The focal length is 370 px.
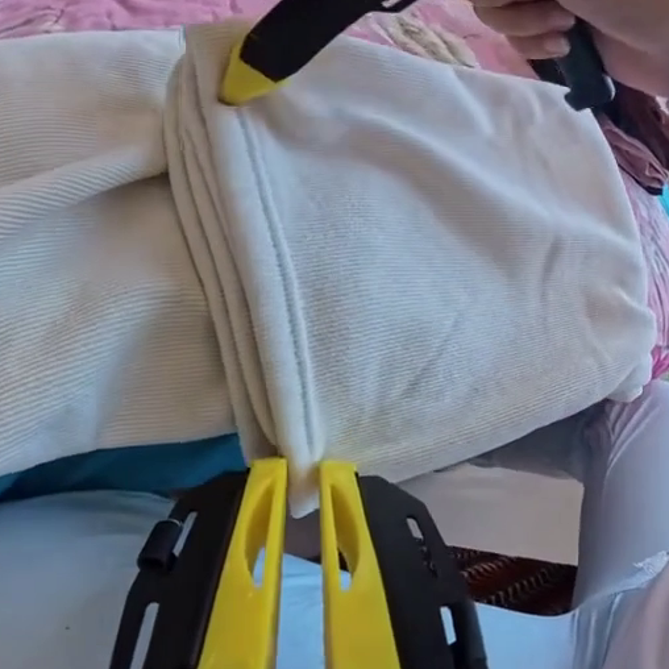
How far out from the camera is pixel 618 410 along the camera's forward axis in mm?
429

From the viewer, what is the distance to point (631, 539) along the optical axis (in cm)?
25.6

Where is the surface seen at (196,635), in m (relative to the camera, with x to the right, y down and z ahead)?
(-0.026, 0.054, 0.050)

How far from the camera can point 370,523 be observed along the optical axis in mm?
85

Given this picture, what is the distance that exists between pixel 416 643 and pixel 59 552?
0.156 metres

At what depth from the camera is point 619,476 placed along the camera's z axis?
33.7cm

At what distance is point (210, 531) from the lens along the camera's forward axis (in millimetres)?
78

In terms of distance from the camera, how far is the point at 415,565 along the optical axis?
0.072m

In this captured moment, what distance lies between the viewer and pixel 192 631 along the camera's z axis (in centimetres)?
5.1

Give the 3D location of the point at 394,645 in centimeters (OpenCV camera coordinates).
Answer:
(1.3, 5.6, 5.2)

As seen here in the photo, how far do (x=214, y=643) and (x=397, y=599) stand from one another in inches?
1.53

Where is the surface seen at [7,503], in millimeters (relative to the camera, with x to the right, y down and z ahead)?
(-170, 72, 130)

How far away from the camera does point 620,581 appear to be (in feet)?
0.730

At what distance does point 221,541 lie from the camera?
0.245 ft
